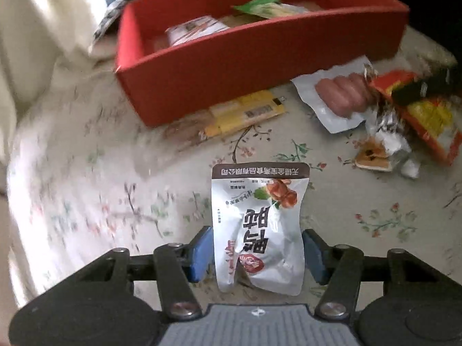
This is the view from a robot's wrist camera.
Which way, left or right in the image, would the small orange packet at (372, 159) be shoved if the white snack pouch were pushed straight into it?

right

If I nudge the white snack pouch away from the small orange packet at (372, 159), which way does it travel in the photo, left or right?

left

